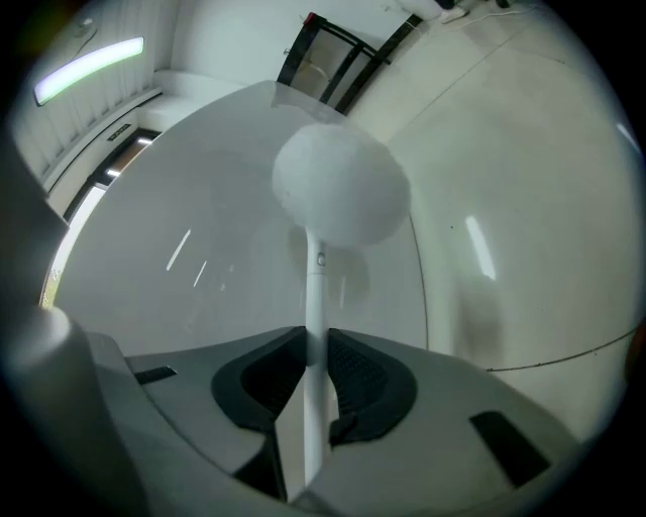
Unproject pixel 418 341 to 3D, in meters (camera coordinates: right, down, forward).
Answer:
(0.177, 0.158, 0.231)

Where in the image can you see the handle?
(317, 279)

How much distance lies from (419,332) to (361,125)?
1291 millimetres

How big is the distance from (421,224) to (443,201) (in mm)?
80

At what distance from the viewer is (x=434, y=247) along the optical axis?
11.70 inches

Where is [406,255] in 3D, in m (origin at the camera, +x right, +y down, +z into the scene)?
(0.177, -0.001, 0.295)

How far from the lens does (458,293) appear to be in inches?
8.85

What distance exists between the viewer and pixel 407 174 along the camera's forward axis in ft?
1.397

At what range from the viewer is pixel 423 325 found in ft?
0.821

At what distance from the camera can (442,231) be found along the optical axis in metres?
0.288

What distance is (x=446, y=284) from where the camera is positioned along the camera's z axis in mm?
251

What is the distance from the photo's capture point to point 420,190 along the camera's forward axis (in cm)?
36.7

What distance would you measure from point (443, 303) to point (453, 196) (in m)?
0.244

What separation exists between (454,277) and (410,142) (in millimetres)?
506

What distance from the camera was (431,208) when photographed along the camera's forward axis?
0.326m
